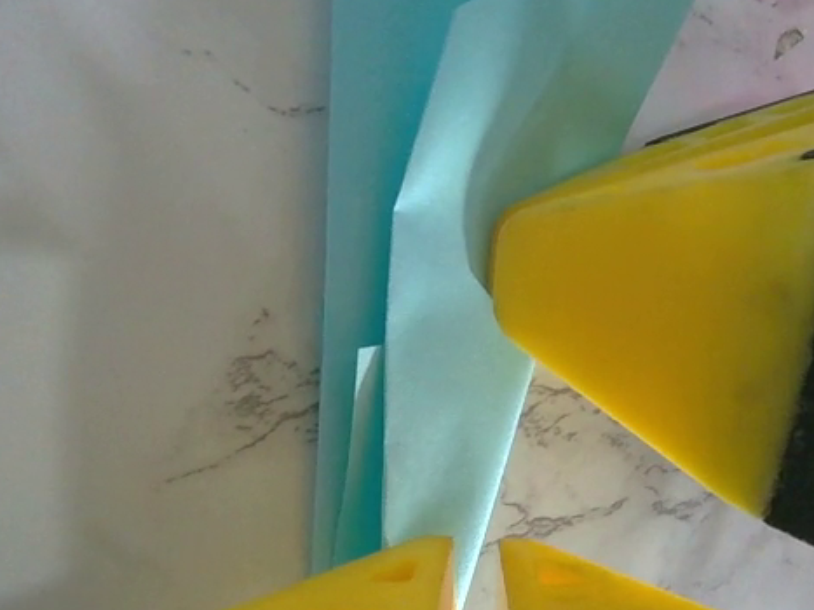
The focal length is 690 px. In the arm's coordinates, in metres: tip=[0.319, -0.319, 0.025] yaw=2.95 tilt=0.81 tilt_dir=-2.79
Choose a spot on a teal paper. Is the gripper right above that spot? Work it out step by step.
Teal paper: at (551, 60)
Going straight down, the gripper lands at: (429, 550)
Error right in the image ≈ 0.019 m
Error up in the image ≈ 0.073 m
Image right, in the arm's axes = (cos(yaw), sin(yaw)) = (cos(2.95), sin(2.95)) = (-0.982, 0.190)
Image up, in the arm's axes = (-sin(yaw), cos(yaw)) = (-0.190, -0.982)
Move = error right * image right + error up * image up = 0.019 * (-0.982, 0.190) + 0.073 * (-0.190, -0.982) = (-0.033, -0.068) m
Target = tip + move = (0.319, -0.319) + (-0.033, -0.068) = (0.286, -0.387) m
Distance to move = sqrt((-0.033)^2 + (-0.068)^2) = 0.076 m
Lined up (within 0.02 m)? 0.076 >= 0.02, so no
